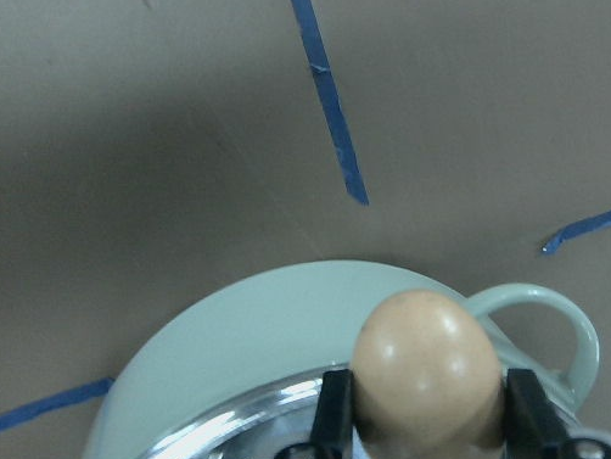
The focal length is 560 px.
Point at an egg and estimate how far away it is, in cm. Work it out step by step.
Pixel: (425, 365)
Edge pixels: (354, 392), (503, 392)
Apparent size = 503 − 354 = 149 px
Real size ≈ 3.9 cm
Depth = focal length × real size ÷ apparent size = 560 × 3.9 ÷ 149 = 14.7 cm
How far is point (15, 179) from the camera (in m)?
0.275
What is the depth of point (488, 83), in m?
0.323
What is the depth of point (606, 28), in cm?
33.4
